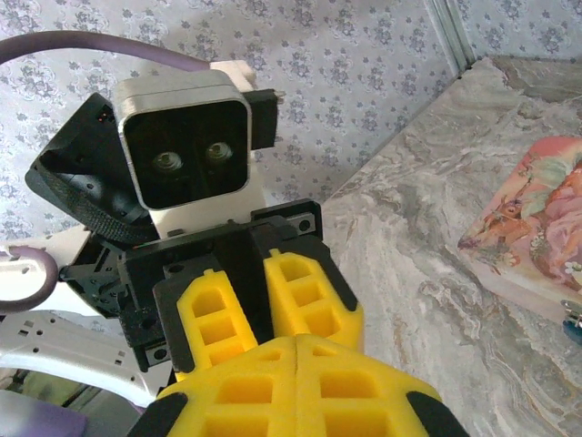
the point at [501, 42] vs the point at [272, 373] closest ... The point at [272, 373]
camera-to-point at [399, 316] distance ... 0.481m
the point at [546, 152] range from camera ... 0.396m
the point at [122, 24] camera distance ... 0.550m
